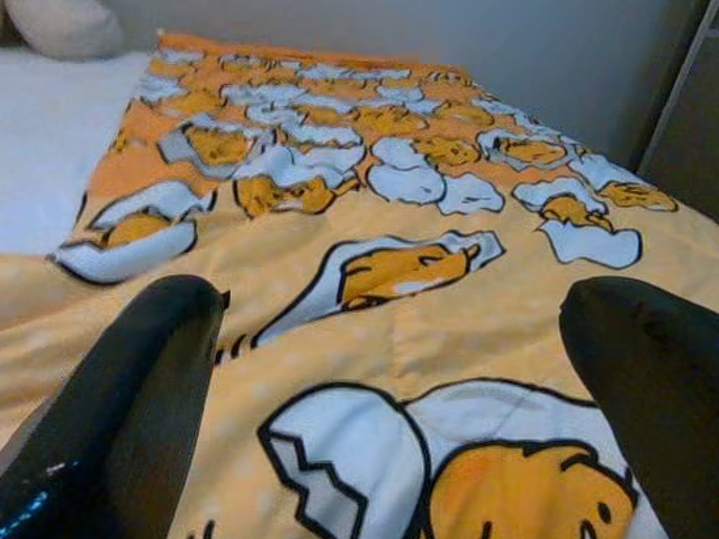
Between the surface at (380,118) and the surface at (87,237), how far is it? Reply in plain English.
As the crow flies, the surface at (87,237) to the surface at (380,118) is 0.585 meters.
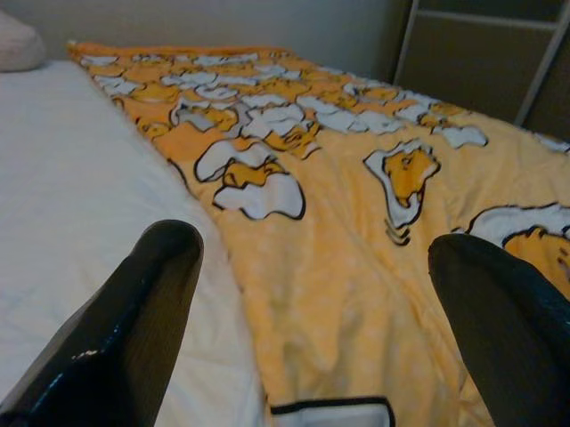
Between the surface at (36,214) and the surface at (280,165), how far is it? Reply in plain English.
As the crow flies, the surface at (280,165) to the surface at (36,214) is 0.307 meters.
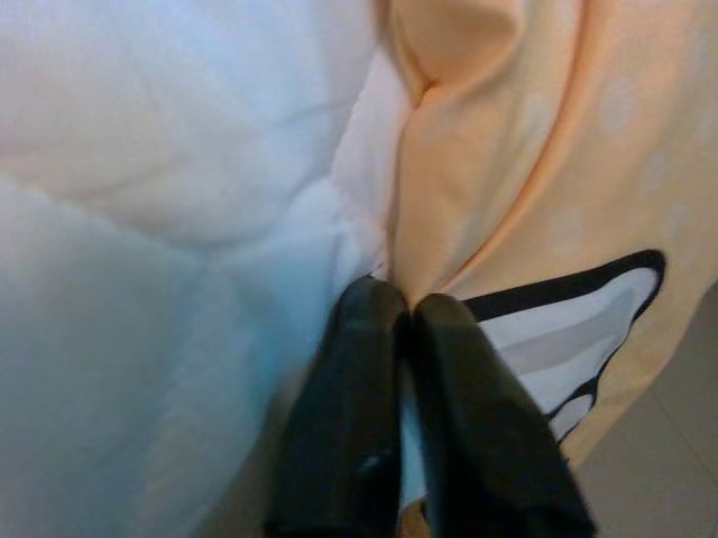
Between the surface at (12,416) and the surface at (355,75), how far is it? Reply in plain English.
As the crow flies, the surface at (355,75) to the surface at (12,416) is 0.077 meters.
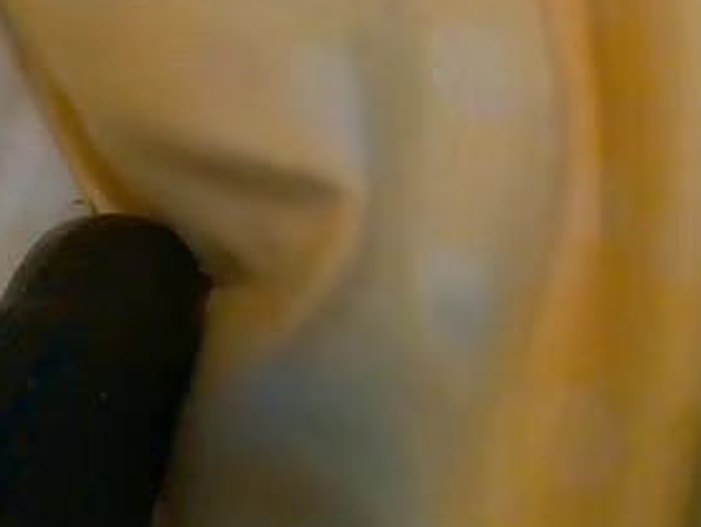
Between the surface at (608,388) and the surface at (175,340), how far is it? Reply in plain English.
As the crow flies, the surface at (175,340) to the surface at (608,388) is 0.045 meters.
